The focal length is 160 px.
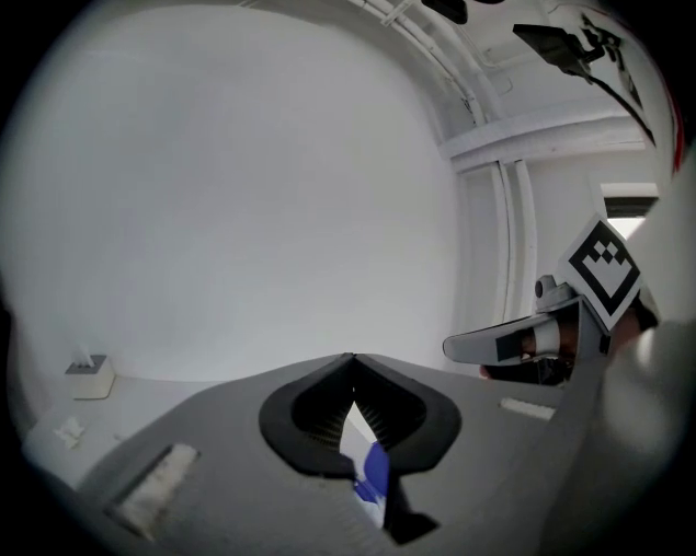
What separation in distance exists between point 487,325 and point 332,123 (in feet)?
5.205

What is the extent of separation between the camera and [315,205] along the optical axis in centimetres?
47.7

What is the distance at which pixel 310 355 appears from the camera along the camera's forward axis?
509 millimetres

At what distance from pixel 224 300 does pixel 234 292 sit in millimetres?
33

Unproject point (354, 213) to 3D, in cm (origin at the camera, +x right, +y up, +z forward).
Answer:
(2.3, 22.6, 55.7)

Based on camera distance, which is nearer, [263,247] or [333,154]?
[263,247]

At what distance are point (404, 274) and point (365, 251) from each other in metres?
0.248

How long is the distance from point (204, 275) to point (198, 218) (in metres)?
0.143

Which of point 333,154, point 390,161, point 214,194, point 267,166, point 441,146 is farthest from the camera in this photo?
point 441,146

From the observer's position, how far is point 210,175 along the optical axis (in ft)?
1.019

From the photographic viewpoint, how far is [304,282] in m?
0.480

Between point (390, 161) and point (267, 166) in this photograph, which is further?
point (390, 161)

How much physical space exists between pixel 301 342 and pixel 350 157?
0.669 meters

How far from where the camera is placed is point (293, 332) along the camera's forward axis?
0.472m

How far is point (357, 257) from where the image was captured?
22.72 inches

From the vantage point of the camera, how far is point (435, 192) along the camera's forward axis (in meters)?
0.850

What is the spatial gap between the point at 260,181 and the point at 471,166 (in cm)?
141.5

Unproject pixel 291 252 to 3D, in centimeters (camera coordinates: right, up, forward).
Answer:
(-16.2, 7.3, 45.2)

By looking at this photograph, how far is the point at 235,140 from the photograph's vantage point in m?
0.324

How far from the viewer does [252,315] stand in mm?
407

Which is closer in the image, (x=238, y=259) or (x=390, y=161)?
(x=238, y=259)

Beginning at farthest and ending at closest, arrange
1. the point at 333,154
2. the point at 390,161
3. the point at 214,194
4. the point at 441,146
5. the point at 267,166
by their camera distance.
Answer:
1. the point at 441,146
2. the point at 390,161
3. the point at 333,154
4. the point at 267,166
5. the point at 214,194

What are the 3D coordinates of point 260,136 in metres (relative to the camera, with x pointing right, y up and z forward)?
(-0.259, 0.417, 0.359)
